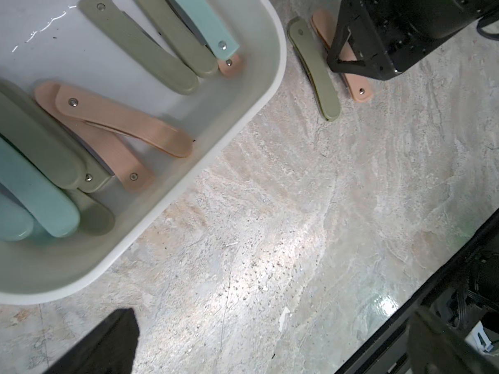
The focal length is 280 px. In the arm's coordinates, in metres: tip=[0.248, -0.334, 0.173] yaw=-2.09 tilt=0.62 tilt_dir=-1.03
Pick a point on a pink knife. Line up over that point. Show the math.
Pink knife: pixel (357, 87)
Spot straight below the gripper: (207, 234)
Error right in the picture ≈ 0.161 m
Error up in the picture ≈ 0.142 m
Picture right, in the arm's axes = (cos(yaw), sin(yaw)) = (cos(-2.09), sin(-2.09)) = (-0.496, -0.868)
Picture up, in the arm's axes = (-sin(yaw), cos(yaw)) = (0.868, -0.496)
Move = error right × picture right + error up × picture up = 0.161 × (-0.496, -0.868) + 0.142 × (0.868, -0.496) = (0.043, -0.210) m
Goal = tip + move = (0.248, -0.334) + (0.043, -0.210) = (0.291, -0.544) m
Length of the move = √(0.043² + (-0.210)²) = 0.214 m
Lined up to begin with (within 0.02 m)? 0.214 ≥ 0.02, so no
